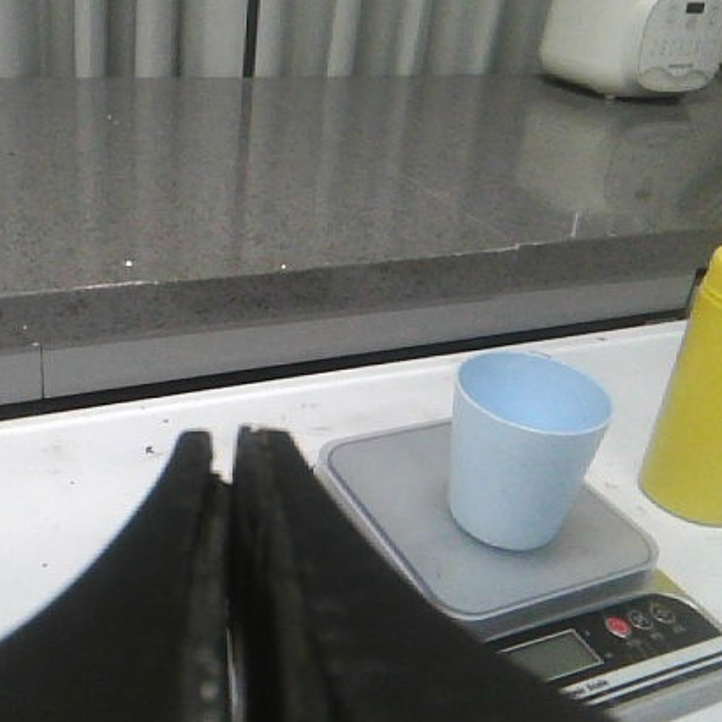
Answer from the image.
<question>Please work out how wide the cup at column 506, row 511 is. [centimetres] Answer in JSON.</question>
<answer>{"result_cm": 6.5}</answer>
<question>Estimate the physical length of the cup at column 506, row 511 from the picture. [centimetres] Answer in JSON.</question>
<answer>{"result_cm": 10.0}</answer>
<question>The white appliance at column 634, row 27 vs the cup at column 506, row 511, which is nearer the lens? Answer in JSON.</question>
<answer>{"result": "cup"}</answer>
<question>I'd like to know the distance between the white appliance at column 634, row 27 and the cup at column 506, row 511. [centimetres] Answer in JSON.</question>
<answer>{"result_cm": 94.4}</answer>
